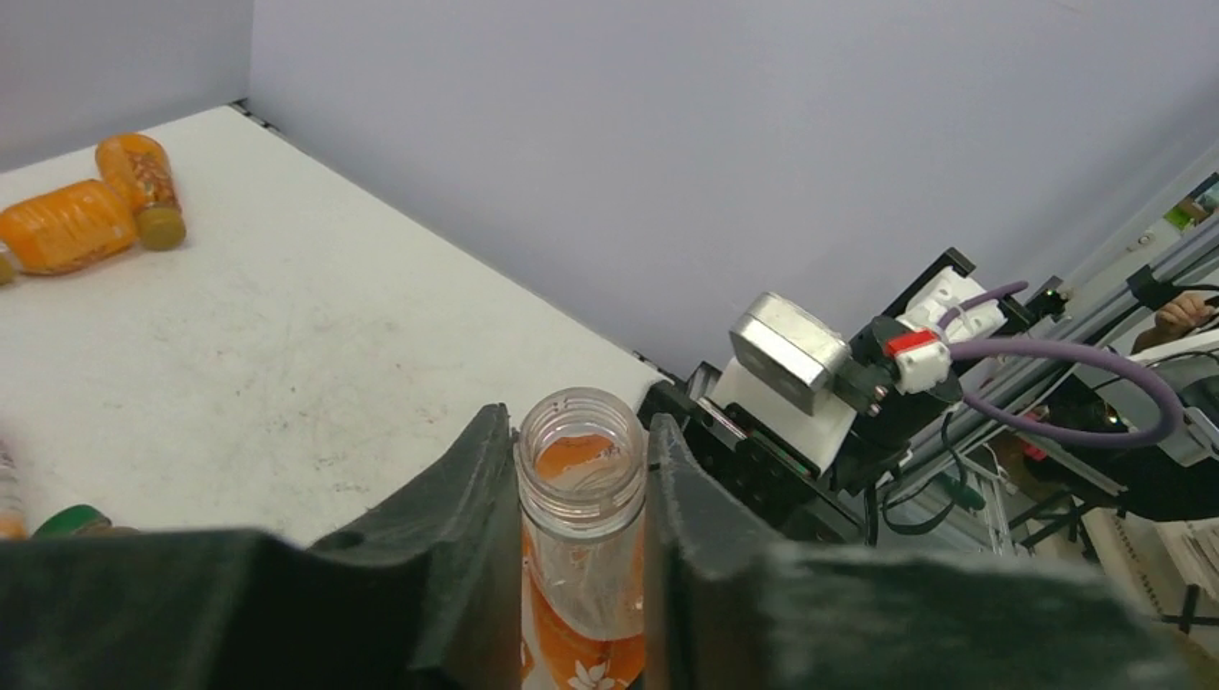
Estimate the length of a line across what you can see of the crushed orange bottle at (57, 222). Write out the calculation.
True size ≈ 6.7 cm
Edges: (48, 192), (73, 269)
Size in the image = sqrt((73 - 48)^2 + (269 - 192)^2) = 81 px
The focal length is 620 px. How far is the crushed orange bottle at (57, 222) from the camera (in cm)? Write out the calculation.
Distance = focal length * true size / size in the image = 620 * 6.7 / 81 = 51.3 cm
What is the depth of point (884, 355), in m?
0.270
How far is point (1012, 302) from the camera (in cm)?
52.4
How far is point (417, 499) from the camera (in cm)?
8.9
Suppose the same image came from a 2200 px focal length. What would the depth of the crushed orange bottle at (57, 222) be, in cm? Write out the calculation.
Distance = focal length * true size / size in the image = 2200 * 6.7 / 81 = 182.0 cm
